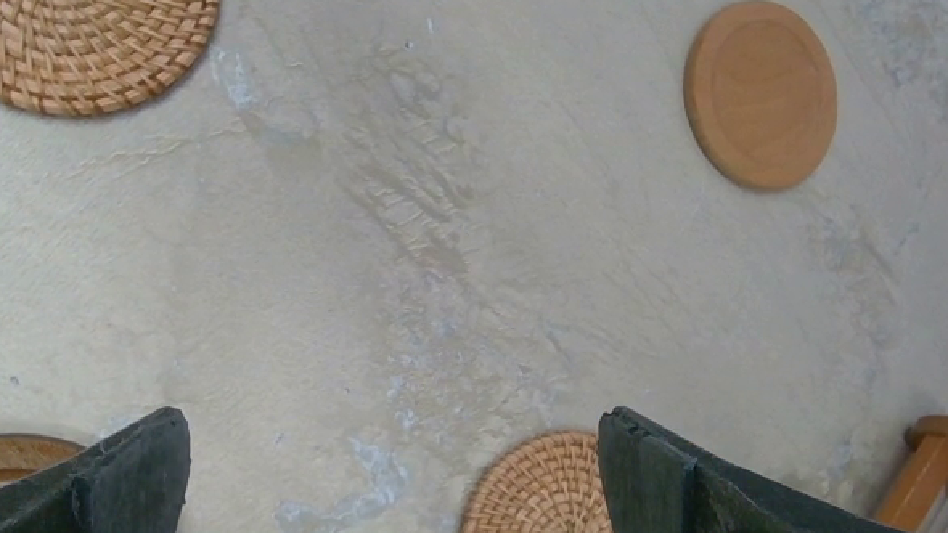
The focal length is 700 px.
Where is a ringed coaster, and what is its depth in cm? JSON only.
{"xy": [759, 66], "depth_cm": 33.0}
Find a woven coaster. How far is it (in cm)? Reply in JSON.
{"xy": [68, 32], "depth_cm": 23.4}
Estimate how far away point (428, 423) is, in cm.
28.4
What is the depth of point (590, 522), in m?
0.303
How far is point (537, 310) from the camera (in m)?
0.300
